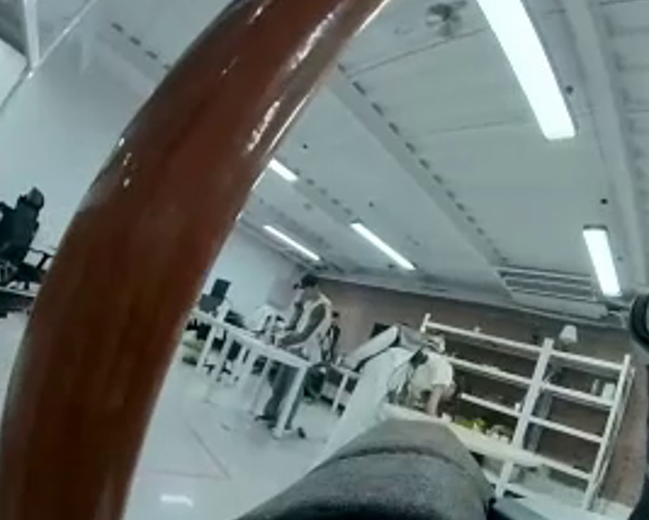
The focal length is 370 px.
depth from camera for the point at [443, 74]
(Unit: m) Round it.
approximately 2.4 meters
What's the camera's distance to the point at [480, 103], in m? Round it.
approximately 2.5 meters
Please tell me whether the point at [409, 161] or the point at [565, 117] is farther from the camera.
the point at [409, 161]
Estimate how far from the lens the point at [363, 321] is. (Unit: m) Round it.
approximately 5.6 meters
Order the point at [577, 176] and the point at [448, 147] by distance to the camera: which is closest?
the point at [577, 176]
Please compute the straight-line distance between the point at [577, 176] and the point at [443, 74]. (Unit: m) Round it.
approximately 1.3 meters
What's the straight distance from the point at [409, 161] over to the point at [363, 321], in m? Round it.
approximately 2.8 meters
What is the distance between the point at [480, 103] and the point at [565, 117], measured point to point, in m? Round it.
approximately 0.9 meters
